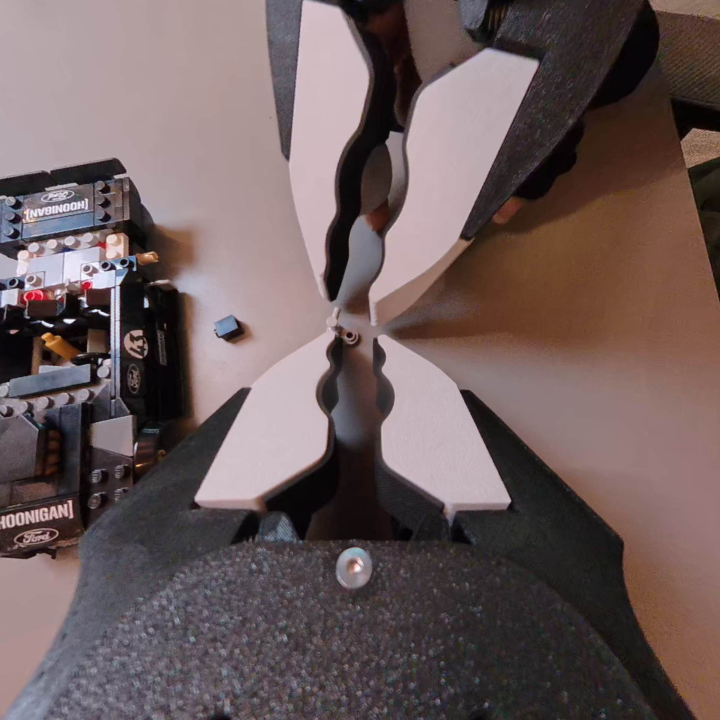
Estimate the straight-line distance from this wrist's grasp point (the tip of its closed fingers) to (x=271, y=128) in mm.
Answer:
145

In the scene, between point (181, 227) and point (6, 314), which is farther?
point (181, 227)

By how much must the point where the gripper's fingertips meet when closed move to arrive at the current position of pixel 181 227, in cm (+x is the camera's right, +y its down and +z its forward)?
(-9.7, -6.4, 2.4)

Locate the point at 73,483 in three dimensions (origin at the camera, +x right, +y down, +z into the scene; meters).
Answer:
(-0.102, 0.044, 0.107)

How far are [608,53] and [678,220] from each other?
0.151 metres

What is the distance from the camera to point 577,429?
0.446 feet

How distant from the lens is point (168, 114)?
0.186 m

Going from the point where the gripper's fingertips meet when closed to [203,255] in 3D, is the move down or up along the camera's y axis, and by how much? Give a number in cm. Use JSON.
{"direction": "up", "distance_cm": 4.7}

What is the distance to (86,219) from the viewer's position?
0.138 meters

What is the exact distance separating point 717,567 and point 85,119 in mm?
395

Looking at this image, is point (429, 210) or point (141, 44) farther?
point (141, 44)

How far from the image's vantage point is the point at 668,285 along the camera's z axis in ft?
0.494

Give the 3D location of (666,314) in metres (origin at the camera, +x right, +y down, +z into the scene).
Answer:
(0.150, -0.022, 0.147)

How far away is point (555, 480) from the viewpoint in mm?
68

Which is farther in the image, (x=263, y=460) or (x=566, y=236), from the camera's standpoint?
(x=566, y=236)

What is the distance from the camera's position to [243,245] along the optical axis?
6.44 inches

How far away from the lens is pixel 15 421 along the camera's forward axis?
108 mm

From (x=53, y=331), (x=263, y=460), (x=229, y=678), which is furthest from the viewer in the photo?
(x=53, y=331)

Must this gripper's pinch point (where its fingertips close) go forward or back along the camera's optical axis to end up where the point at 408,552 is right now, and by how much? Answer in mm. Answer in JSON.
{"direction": "back", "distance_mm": 92}

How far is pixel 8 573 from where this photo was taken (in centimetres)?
12.7

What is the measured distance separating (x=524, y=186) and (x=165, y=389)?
0.168m

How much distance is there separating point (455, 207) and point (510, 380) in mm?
87

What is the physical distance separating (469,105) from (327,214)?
0.178 ft

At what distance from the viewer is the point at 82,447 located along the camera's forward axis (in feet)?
0.366

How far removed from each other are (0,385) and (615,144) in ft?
1.060

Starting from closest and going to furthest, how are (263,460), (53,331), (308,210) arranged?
1. (263,460)
2. (308,210)
3. (53,331)

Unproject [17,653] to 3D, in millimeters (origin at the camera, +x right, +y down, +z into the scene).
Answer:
(-136, 117, 120)
